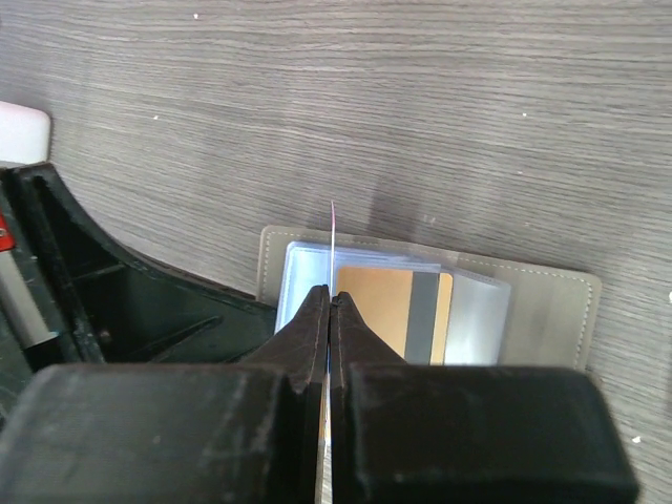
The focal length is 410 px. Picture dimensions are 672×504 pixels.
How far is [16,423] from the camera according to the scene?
0.105 feet

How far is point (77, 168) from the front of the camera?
0.332 metres

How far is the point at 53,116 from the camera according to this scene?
344mm

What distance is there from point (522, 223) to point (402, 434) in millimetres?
174

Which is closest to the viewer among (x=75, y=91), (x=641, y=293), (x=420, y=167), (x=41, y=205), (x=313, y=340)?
(x=313, y=340)

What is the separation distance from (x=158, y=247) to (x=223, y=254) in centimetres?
6.1

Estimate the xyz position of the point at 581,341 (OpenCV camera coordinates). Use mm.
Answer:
(105, 39, 176)

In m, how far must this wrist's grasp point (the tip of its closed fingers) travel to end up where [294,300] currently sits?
0.045

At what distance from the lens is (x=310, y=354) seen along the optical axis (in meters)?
0.088

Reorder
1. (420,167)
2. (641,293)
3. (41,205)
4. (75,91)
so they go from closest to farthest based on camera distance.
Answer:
(41,205) < (641,293) < (420,167) < (75,91)

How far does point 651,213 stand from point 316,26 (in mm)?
188

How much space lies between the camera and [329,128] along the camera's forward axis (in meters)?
0.227

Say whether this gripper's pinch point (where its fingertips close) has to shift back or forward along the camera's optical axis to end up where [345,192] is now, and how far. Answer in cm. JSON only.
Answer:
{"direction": "forward", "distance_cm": 7.5}

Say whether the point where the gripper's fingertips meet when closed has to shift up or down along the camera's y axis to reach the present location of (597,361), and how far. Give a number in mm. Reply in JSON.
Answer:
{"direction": "down", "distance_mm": 29}

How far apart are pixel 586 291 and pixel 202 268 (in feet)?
0.725

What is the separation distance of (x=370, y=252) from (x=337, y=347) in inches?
4.61

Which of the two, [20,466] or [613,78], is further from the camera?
[613,78]

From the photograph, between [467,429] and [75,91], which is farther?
[75,91]

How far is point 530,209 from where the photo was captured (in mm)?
183

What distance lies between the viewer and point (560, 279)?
0.586ft

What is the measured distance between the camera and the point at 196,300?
0.167 metres

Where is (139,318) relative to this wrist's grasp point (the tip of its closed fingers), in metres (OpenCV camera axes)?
(-0.071, 0.007, 0.004)

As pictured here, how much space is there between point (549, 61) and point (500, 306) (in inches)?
4.33

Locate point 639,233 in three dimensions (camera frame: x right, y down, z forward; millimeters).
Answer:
(123, -7, 165)

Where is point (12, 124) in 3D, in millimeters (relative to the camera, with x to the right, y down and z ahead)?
(-256, -100, 320)

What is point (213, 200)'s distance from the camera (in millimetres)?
267
